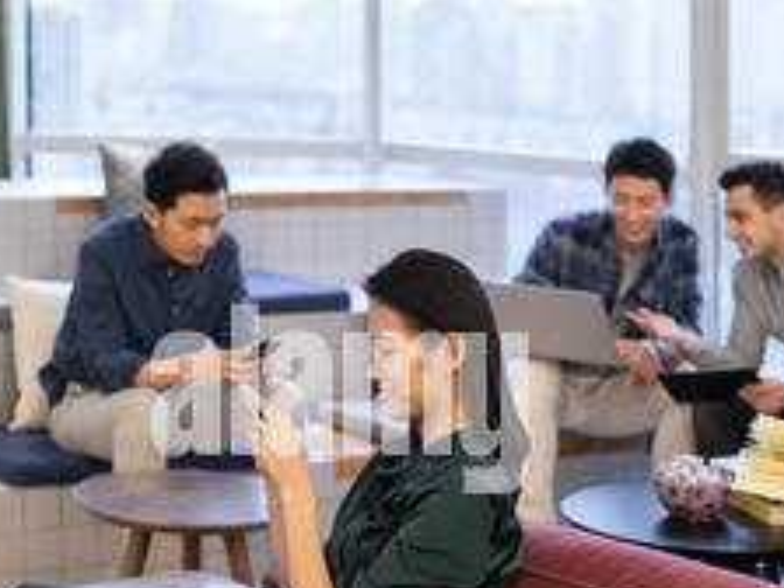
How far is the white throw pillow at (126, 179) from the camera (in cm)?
627.3
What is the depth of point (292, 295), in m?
6.06
